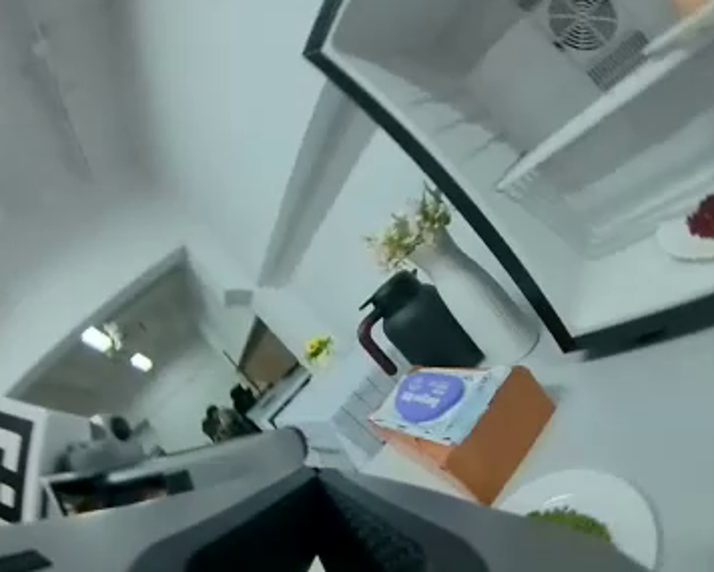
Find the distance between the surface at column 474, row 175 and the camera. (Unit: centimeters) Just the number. 30.4
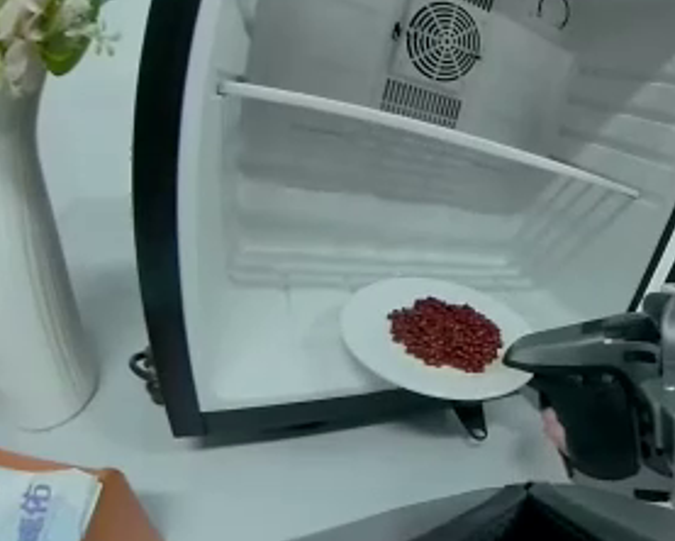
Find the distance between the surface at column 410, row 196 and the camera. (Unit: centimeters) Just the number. 42.5
